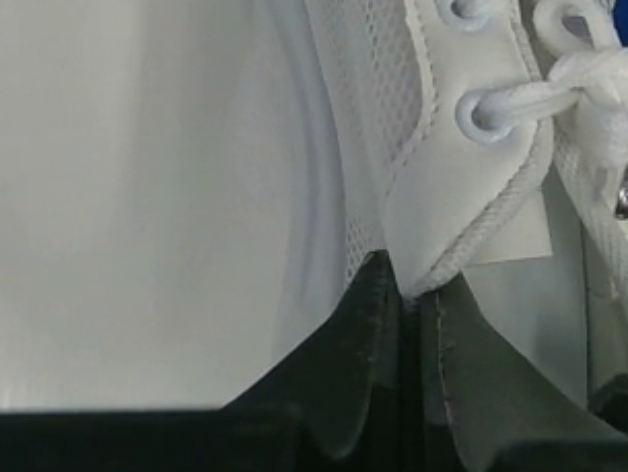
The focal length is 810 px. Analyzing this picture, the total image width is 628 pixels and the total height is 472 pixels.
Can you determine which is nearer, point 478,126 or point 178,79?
point 478,126

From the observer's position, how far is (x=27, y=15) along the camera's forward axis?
24.1 centimetres

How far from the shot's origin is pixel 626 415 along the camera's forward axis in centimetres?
14.0

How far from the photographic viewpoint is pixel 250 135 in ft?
0.940

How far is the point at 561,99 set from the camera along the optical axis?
126 millimetres

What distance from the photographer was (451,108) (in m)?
0.127

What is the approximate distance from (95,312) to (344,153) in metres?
0.137

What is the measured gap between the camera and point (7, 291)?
24.2cm

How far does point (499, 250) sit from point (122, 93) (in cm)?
16.5

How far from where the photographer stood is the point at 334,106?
147 mm

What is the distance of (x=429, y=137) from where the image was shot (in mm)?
127

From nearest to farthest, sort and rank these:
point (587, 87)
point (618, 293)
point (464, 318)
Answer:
point (464, 318), point (587, 87), point (618, 293)

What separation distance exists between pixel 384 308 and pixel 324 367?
0.073 feet

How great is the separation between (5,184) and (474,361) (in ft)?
0.607

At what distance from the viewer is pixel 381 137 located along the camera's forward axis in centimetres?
13.4

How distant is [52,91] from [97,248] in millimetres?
49

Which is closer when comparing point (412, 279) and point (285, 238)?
point (412, 279)

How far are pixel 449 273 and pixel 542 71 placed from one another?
4.0cm

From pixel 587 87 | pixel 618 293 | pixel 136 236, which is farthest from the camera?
pixel 136 236

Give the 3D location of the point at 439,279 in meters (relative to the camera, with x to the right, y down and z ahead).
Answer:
(0.019, 0.006, 0.122)

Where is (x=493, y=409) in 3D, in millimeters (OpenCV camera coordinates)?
(17, 17, 78)

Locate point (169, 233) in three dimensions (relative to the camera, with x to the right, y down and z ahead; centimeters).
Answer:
(-4.6, -0.1, 27.1)

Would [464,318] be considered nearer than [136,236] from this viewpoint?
Yes
